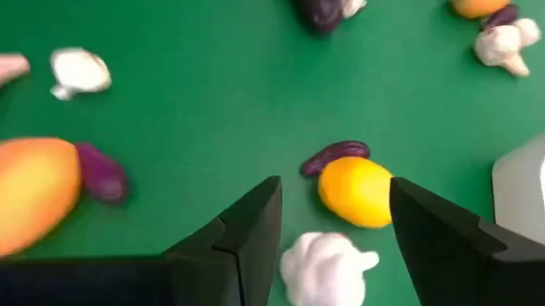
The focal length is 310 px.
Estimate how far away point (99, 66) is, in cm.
23.7
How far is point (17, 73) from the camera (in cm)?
23.4
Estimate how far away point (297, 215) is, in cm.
24.5
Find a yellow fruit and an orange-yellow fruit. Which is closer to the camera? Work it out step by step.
Yellow fruit: at (355, 180), depth ~ 21.9 cm
Orange-yellow fruit: at (38, 165), depth ~ 18.2 cm
Comparison: 18.2 < 21.9
Closer to the camera: orange-yellow fruit
